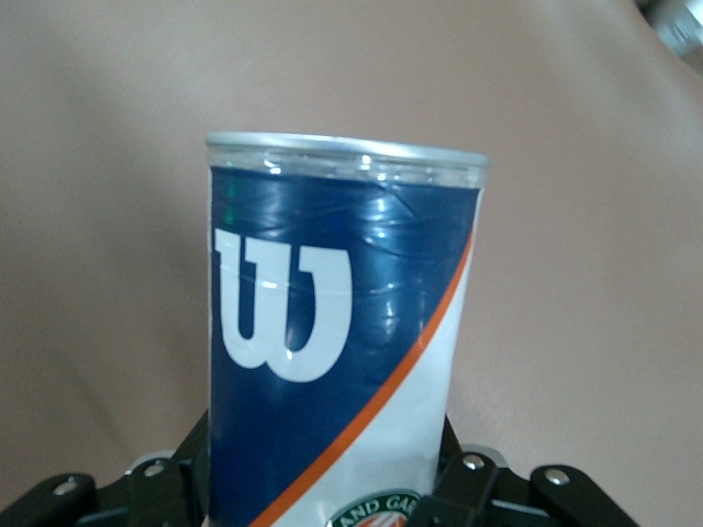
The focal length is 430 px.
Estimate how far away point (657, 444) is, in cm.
29.5
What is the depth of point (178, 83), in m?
0.32
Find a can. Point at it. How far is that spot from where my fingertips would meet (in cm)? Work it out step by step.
Where the fingertips would meet: at (326, 419), depth ≈ 16.4 cm
Can: at (343, 235), depth ≈ 8.8 cm
Forward = object depth − fingertip depth = 8.8 − 16.4 = -7.6 cm
Right of the fingertips ≈ 0.9 cm
Down from the fingertips ≈ -6.6 cm
Straight-line distance = √(forward² + right² + down²) = √((-7.6)² + 0.9² + (-6.6)²) = 10.1 cm
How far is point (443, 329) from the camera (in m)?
0.10
